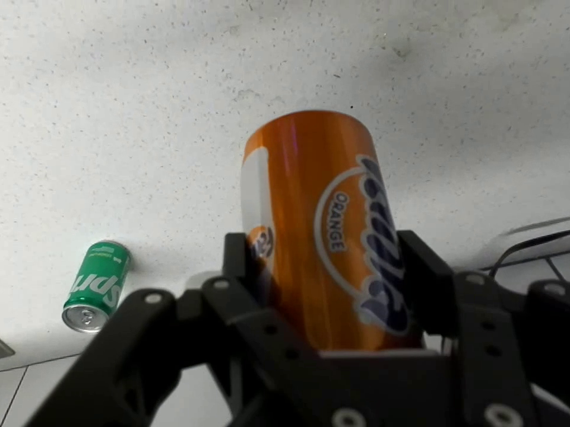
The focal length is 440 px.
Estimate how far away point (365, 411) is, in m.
0.073
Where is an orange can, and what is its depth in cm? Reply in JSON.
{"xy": [313, 196], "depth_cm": 14.2}
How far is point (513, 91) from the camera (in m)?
0.404
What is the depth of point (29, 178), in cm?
48.6
